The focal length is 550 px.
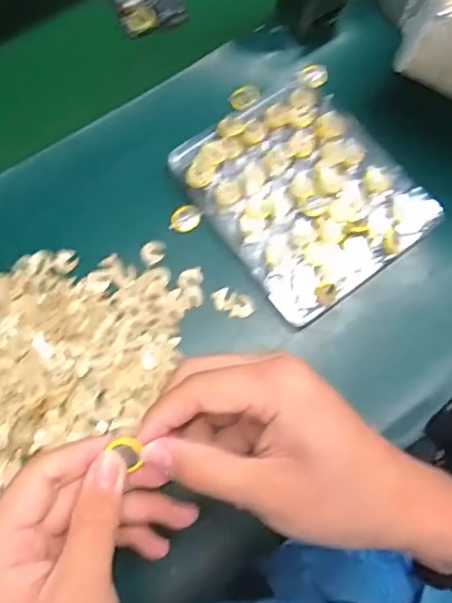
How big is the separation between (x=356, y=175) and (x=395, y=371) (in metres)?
0.157

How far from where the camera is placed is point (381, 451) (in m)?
0.288

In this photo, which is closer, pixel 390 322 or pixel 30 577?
pixel 30 577

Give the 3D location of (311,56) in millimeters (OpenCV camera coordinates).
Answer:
(78, -225, 501)

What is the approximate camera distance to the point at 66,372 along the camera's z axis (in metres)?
0.406

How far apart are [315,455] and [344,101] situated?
1.119ft

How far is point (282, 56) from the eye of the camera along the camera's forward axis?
50.2 cm

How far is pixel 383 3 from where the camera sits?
49.8 cm

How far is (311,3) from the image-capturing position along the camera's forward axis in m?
0.442

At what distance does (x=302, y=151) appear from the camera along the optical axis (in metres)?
0.449

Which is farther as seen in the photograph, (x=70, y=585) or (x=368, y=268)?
(x=368, y=268)

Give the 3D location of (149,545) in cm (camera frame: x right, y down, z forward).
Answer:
(-4.2, 13.1, 30.7)

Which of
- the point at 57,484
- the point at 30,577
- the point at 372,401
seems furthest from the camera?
the point at 372,401

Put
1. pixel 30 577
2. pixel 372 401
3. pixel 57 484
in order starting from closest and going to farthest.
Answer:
pixel 30 577 → pixel 57 484 → pixel 372 401

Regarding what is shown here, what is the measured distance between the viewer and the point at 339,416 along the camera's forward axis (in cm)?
27.7

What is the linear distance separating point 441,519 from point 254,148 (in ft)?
0.976

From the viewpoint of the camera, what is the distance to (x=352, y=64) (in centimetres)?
49.4

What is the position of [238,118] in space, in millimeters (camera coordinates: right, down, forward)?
(10, -153, 455)

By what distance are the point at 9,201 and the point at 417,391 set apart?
0.363 meters

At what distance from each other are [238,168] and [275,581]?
345 mm

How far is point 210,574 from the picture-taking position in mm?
454

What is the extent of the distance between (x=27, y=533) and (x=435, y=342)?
0.331 meters

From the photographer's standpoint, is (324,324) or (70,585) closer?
(70,585)
